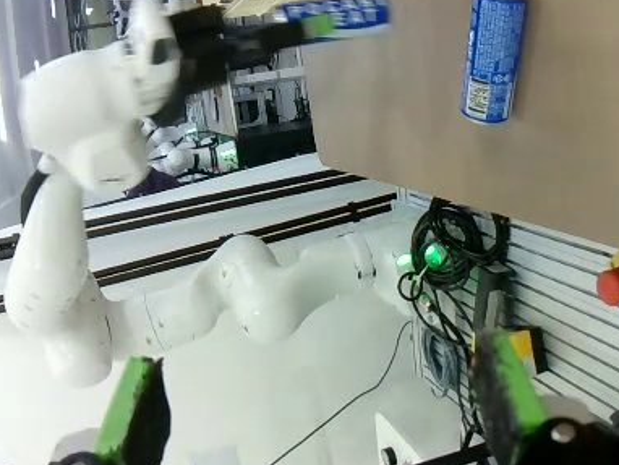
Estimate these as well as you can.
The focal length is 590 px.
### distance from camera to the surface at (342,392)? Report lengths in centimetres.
210.9 centimetres

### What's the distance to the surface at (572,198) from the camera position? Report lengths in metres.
0.512 metres

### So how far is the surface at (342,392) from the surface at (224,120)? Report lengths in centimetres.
186.6 centimetres

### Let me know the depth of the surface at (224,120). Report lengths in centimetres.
335.1 centimetres

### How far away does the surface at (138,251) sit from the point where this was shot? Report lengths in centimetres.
169.3 centimetres

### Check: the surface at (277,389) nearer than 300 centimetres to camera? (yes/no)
yes

